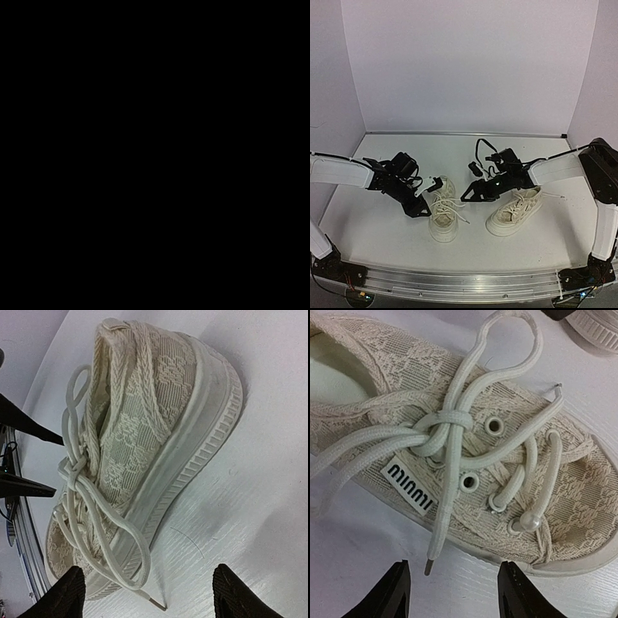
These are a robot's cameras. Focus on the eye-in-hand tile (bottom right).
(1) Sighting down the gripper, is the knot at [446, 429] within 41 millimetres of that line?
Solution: no
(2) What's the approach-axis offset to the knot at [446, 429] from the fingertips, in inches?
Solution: 0.5
